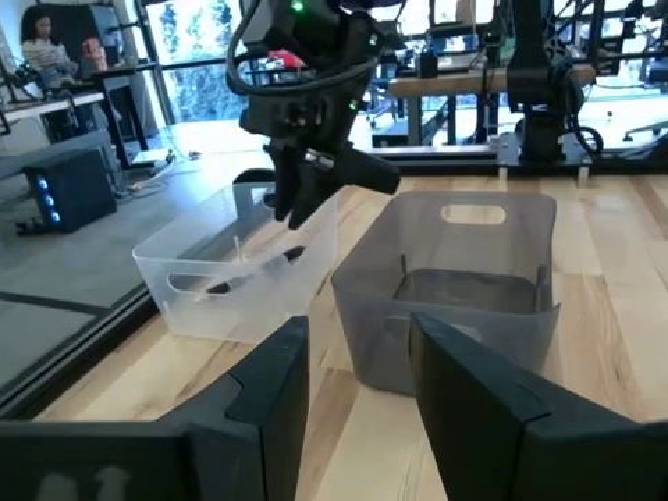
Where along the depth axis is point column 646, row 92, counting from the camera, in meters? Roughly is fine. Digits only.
3.2

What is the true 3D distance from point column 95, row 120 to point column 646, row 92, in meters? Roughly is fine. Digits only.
4.1

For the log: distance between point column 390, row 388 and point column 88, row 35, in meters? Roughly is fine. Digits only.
4.2

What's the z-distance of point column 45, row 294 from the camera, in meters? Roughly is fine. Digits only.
2.2

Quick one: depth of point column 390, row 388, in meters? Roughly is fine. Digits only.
0.3

